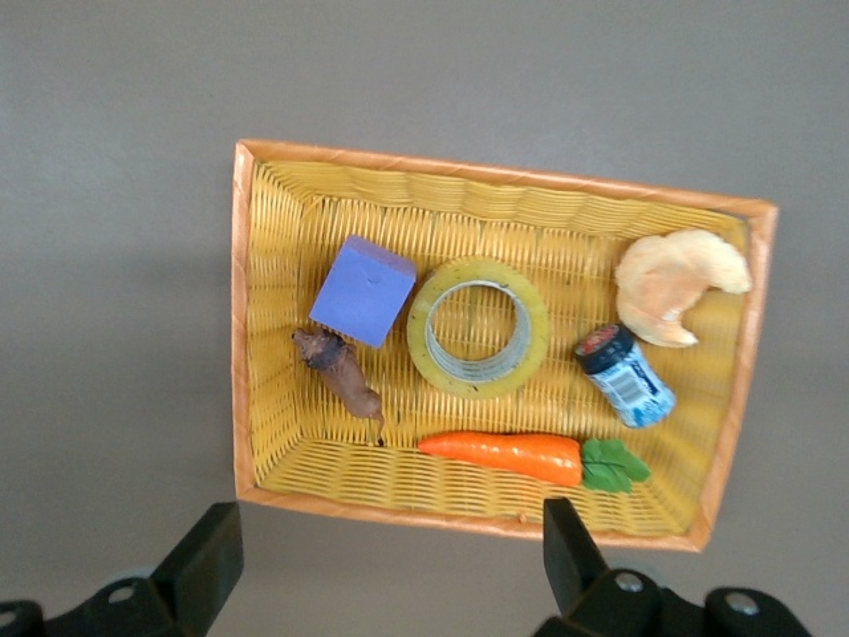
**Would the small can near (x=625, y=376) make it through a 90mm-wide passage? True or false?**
True

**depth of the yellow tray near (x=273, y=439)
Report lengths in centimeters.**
43cm

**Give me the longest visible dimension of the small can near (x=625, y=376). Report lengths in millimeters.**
88mm

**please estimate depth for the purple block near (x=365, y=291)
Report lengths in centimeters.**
38cm

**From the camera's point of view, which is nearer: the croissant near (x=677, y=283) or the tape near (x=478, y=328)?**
The croissant

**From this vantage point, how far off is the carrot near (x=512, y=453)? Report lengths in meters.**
0.44m

